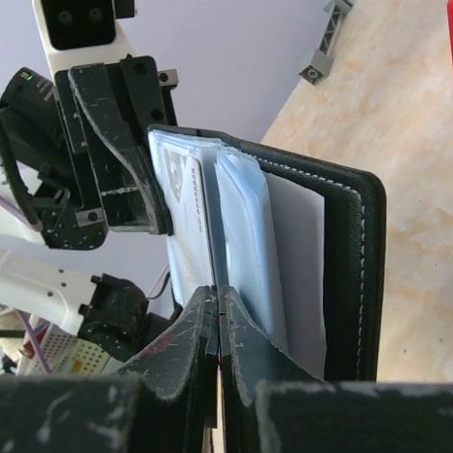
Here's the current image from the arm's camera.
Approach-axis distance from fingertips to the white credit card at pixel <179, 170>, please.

Around 4.7 centimeters.

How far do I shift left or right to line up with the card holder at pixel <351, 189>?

Right 3.3 centimeters.

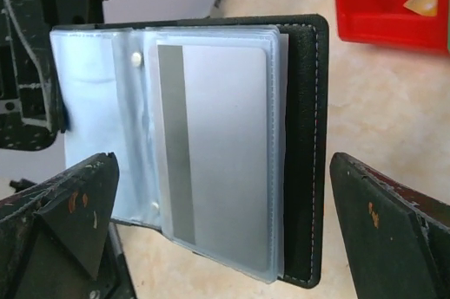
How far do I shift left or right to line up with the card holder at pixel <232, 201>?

Right 0.4 centimeters.

